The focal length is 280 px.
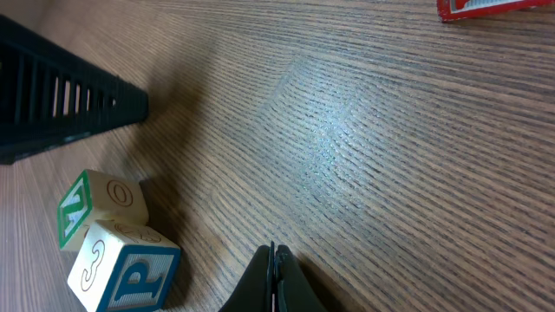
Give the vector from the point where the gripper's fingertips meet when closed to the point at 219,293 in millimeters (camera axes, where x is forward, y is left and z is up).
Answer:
(14, 21, -19)

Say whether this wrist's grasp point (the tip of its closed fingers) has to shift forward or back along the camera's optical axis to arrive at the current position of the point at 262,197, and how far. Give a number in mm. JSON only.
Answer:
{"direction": "forward", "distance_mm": 17}

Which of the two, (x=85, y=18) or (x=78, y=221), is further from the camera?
(x=85, y=18)

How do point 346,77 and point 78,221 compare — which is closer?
point 346,77

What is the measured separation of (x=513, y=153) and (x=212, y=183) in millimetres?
109

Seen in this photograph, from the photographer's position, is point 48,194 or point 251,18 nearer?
point 251,18

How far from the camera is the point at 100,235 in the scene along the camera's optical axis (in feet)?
0.377

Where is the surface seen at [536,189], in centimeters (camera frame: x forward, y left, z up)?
(6.8, -6.4, -0.8)

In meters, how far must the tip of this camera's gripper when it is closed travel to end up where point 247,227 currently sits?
0.021

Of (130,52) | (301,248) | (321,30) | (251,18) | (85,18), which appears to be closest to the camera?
(301,248)

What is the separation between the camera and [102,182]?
142 millimetres

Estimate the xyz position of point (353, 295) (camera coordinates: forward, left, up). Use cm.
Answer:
(8.3, -2.3, -4.2)

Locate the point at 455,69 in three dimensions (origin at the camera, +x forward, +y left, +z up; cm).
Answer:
(8.6, -5.6, 2.6)

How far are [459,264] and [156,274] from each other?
4.32 inches

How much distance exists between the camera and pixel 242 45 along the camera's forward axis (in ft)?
0.490

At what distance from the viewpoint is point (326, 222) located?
0.094 m

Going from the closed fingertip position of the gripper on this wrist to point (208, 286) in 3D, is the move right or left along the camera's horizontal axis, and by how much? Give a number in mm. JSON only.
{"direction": "left", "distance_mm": 27}

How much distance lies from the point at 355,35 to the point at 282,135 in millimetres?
49

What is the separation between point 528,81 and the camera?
7.5 centimetres

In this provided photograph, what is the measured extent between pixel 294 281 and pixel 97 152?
197 mm

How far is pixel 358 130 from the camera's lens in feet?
0.321

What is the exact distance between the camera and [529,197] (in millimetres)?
68

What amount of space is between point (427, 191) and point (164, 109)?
151 mm

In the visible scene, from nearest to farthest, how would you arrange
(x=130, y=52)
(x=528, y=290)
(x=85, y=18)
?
1. (x=528, y=290)
2. (x=130, y=52)
3. (x=85, y=18)

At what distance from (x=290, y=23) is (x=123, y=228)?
121 millimetres

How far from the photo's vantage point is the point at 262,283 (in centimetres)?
6.6

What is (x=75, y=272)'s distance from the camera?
11.7 centimetres
